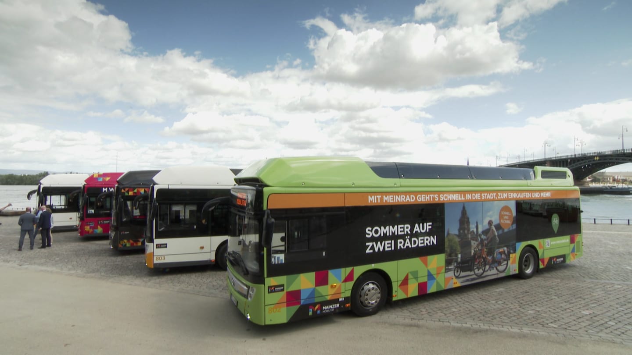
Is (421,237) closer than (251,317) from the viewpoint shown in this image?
No

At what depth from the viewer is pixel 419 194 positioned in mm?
7812

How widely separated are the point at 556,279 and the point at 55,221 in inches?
963

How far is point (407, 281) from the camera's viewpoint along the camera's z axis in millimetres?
7547

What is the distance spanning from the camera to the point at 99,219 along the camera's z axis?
18.1 meters

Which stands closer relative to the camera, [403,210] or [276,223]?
[276,223]

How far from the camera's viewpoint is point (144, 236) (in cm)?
1430

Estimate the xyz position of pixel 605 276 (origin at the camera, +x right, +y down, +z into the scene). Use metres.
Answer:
(8.66, 2.97, 10.40)

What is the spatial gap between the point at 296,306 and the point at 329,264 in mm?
959

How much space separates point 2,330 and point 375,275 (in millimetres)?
7055

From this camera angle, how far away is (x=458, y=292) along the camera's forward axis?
8.96 metres

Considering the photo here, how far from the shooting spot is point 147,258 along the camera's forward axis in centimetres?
1068

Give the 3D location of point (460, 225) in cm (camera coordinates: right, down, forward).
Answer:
(348, 117, 839)

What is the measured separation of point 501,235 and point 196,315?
308 inches

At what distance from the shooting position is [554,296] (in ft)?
28.3

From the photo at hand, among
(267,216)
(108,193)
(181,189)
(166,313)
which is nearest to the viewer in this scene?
(267,216)

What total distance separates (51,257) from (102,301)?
7564mm

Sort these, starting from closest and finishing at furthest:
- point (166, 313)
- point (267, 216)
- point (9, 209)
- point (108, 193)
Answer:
point (267, 216) → point (166, 313) → point (108, 193) → point (9, 209)

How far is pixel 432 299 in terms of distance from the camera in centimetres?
839

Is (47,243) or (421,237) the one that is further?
(47,243)

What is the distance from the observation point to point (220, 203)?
8023mm

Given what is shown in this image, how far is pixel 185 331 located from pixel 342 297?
3.00 m

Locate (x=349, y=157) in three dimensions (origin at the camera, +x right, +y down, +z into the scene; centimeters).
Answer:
(73, -42, 755)
